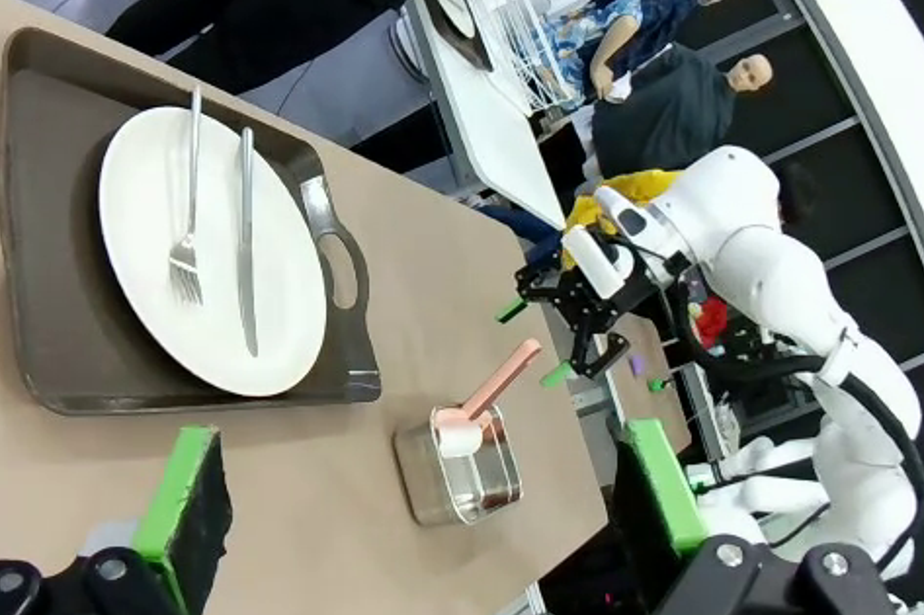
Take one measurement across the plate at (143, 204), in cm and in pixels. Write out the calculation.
True span ≈ 25.0 cm
Edges: (133, 120), (292, 385)
Apparent span = √((292 − 133)² + (385 − 120)²) = 309 px
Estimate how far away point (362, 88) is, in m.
3.067
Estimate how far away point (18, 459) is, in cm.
35.7
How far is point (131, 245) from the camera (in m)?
0.486
